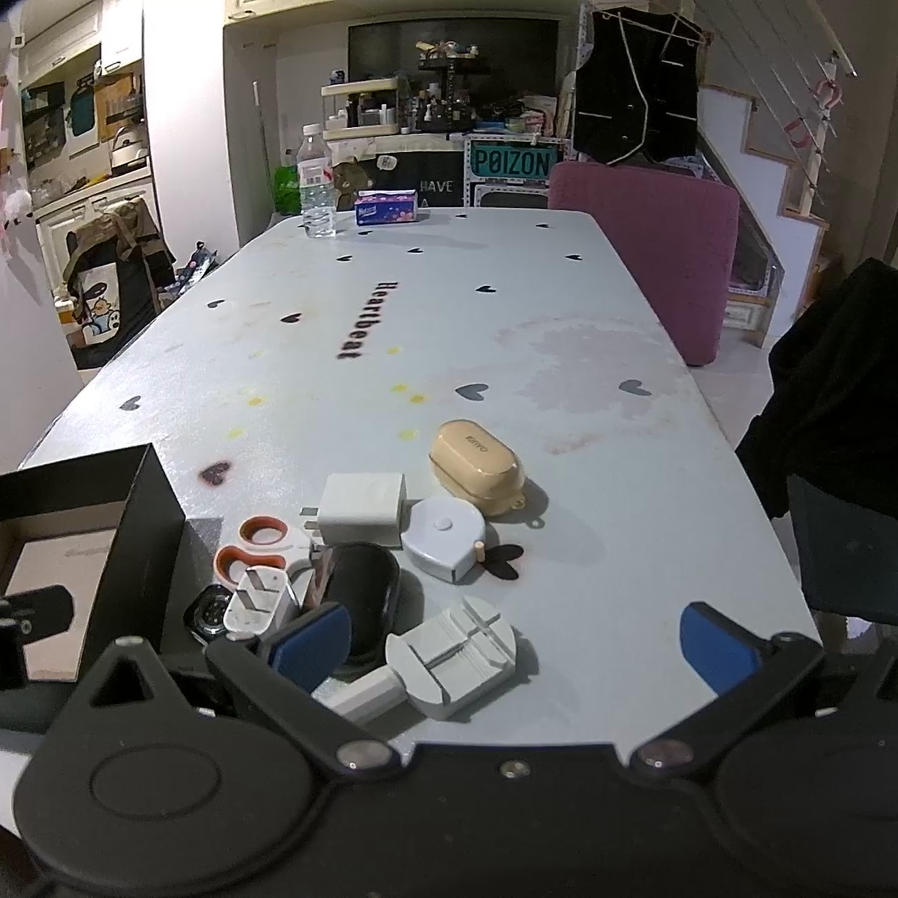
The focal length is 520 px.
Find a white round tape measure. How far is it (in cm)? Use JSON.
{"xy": [443, 539], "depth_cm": 30.3}
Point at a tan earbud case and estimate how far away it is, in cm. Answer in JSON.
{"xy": [478, 467], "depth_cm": 32.2}
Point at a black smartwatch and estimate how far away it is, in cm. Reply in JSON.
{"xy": [206, 613], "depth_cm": 25.1}
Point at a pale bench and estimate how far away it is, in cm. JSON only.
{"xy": [509, 332], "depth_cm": 54.7}
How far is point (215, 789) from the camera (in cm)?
4.3
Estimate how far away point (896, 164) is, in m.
1.771
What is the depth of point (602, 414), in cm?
44.1
